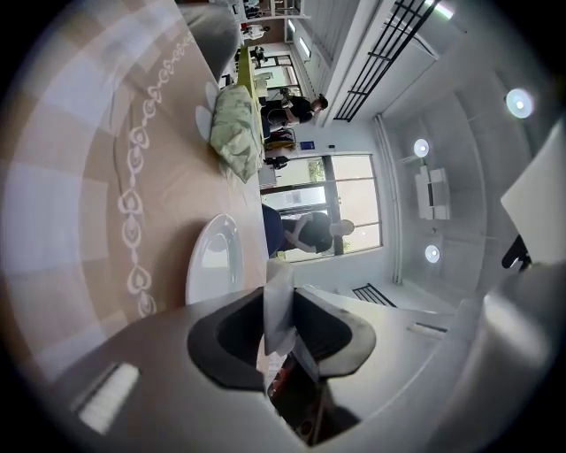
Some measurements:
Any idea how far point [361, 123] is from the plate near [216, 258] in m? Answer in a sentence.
The distance of point [361, 123] from the plate near [216, 258] is about 5.7 m.
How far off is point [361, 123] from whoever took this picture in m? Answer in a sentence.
Point [361, 123] appears at a camera distance of 3.6 m.
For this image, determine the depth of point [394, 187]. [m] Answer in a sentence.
The distance from the camera to point [394, 187] is 3.5 m.
